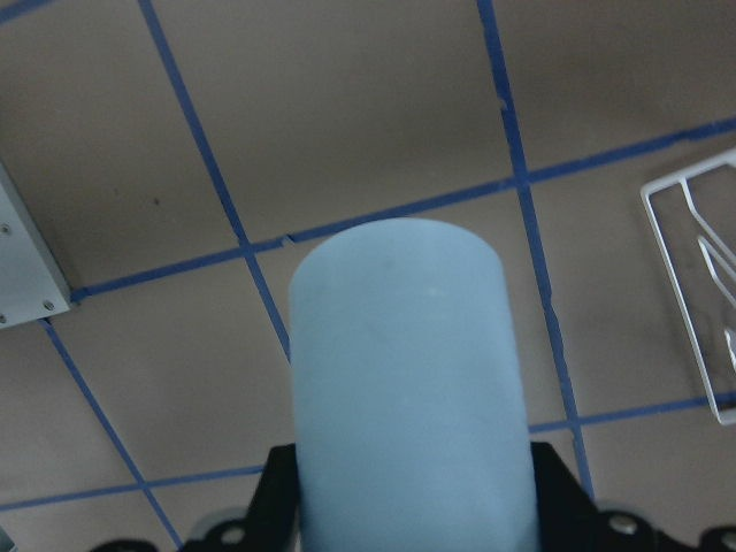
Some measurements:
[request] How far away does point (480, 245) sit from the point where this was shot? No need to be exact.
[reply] 0.15 m
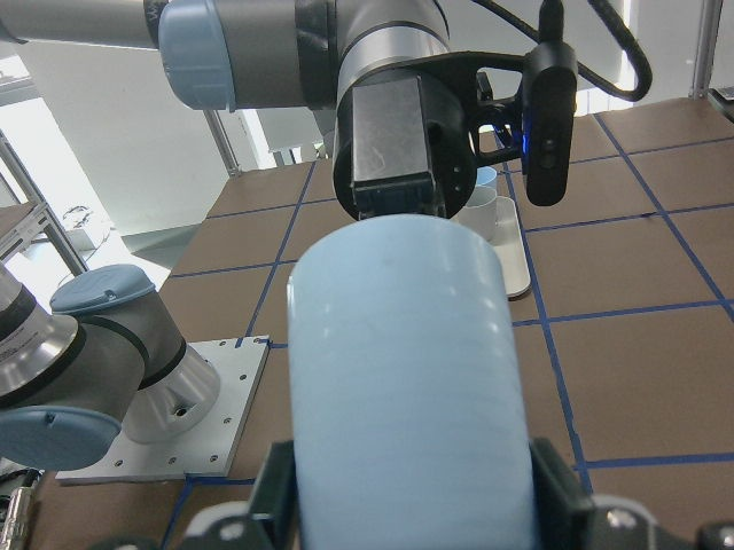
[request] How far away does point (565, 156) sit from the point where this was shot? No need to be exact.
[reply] 0.28 m
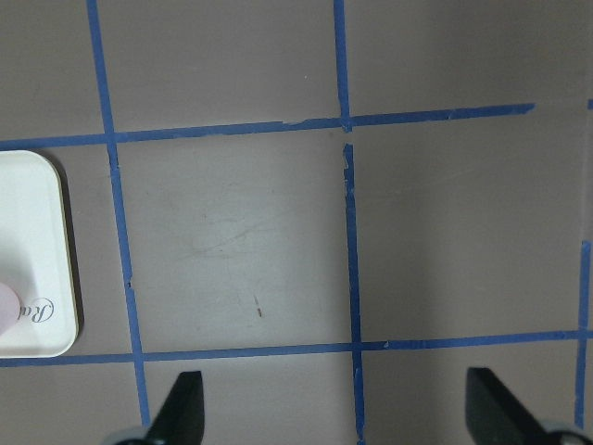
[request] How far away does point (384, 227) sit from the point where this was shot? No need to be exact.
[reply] 0.45 m
